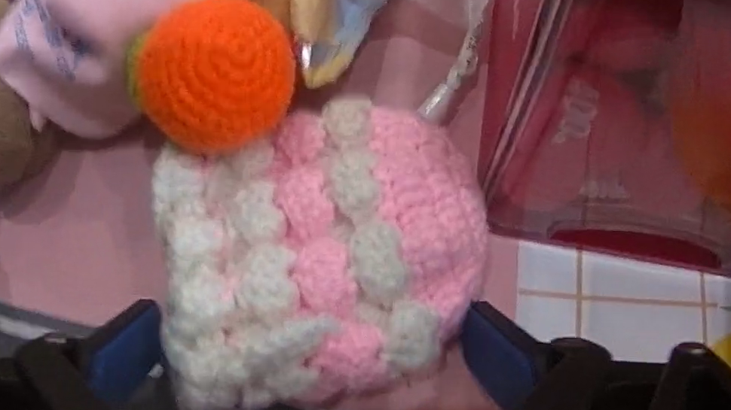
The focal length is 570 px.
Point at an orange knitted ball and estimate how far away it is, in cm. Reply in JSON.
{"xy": [215, 65], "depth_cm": 13.6}
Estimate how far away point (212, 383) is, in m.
0.13
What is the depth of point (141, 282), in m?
0.18
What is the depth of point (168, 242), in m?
0.15
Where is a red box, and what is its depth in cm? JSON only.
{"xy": [705, 85], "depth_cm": 10.2}
